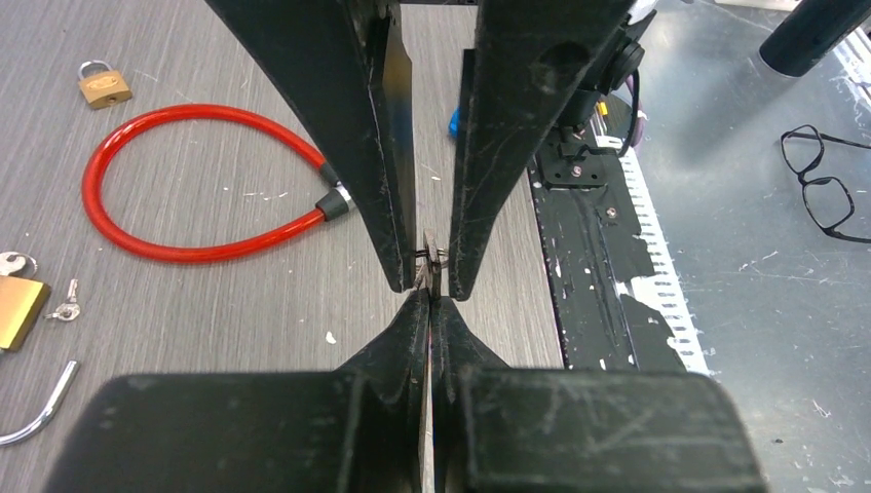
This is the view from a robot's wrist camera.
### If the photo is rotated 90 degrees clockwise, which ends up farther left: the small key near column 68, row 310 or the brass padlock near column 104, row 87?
the small key

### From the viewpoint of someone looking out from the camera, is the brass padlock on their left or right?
left

